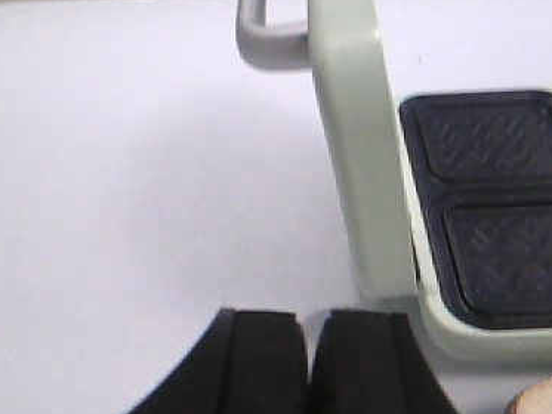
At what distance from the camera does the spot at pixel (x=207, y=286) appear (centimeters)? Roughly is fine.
In camera coordinates, the spot at pixel (x=207, y=286) has a depth of 53 cm.
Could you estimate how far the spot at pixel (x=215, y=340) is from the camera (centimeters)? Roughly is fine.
Seen from the camera, the spot at pixel (x=215, y=340) lies at a depth of 10 cm.
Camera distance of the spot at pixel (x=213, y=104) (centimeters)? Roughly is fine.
The distance from the camera to the spot at pixel (x=213, y=104) is 71 cm.
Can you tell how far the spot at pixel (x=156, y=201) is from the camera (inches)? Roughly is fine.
The spot at pixel (x=156, y=201) is at a depth of 24 in.
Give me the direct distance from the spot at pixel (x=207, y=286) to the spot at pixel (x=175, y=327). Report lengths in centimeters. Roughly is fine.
A string stretched from the spot at pixel (x=207, y=286) to the spot at pixel (x=175, y=327) would measure 4 cm.
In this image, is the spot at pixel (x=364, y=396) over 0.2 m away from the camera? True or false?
False
